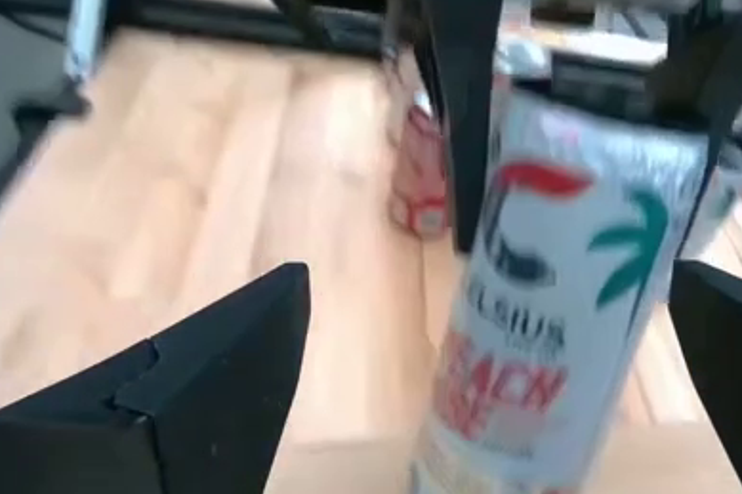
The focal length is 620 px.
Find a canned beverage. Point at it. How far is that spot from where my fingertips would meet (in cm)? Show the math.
Where the fingertips would meet: at (499, 285), depth ≈ 10.9 cm
Canned beverage: at (594, 180), depth ≈ 14.7 cm
Forward = object depth - fingertip depth = 14.7 - 10.9 = 3.8 cm
Right of the fingertips ≈ 2.6 cm
Down from the fingertips ≈ -1.8 cm
Straight-line distance = sqrt(forward^2 + right^2 + down^2) = sqrt(3.8^2 + 2.6^2 + (-1.8)^2) = 4.9 cm
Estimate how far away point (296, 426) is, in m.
0.389
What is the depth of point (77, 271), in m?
0.443
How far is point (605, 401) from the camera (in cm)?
17.3
